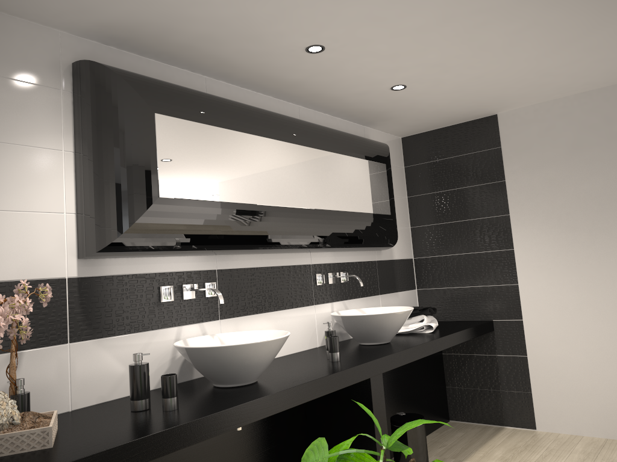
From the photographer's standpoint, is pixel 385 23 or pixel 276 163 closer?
pixel 385 23

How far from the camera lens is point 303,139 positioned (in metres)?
3.35

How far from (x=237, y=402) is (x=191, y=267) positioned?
895 mm

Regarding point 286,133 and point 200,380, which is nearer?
point 200,380

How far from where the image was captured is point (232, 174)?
2802 mm

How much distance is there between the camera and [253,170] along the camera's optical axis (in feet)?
9.64

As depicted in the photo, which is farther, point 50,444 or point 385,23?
point 385,23

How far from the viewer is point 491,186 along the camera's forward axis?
14.5ft

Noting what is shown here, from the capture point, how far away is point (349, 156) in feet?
12.2

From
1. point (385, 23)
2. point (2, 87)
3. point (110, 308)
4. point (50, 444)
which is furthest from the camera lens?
point (385, 23)

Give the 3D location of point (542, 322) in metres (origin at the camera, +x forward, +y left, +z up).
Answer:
(4.12, -1.81, -0.84)

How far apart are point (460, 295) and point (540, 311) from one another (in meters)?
0.65

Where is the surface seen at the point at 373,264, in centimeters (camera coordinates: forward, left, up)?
(427, -52, -41)

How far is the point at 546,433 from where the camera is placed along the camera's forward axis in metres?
4.04

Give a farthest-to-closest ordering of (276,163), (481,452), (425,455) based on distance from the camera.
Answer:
1. (481,452)
2. (425,455)
3. (276,163)

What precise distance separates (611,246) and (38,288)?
369 cm

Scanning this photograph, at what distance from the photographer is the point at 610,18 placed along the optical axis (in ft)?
9.09

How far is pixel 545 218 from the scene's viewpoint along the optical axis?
4137 mm

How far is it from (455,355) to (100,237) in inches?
130

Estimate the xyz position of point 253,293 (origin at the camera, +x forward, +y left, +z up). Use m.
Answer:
(3.18, 0.32, -0.48)

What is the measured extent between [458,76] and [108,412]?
2774mm

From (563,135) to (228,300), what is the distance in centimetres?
285

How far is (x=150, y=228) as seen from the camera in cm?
240
